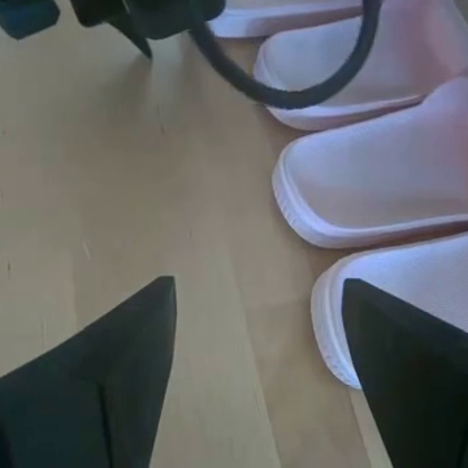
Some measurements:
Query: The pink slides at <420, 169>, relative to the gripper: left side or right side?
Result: The pink slides at <420, 169>? right.
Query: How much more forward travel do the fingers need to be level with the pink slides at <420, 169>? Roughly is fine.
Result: Around 7 inches to go.
